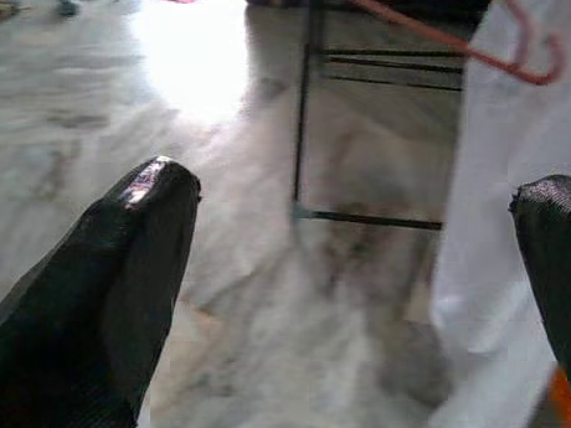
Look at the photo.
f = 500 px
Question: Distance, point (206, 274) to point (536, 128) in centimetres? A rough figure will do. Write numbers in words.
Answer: sixty-five centimetres

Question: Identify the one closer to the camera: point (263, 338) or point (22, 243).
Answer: point (263, 338)

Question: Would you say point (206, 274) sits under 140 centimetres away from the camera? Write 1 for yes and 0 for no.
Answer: 1

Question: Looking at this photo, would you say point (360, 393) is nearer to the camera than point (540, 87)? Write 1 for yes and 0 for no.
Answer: 0

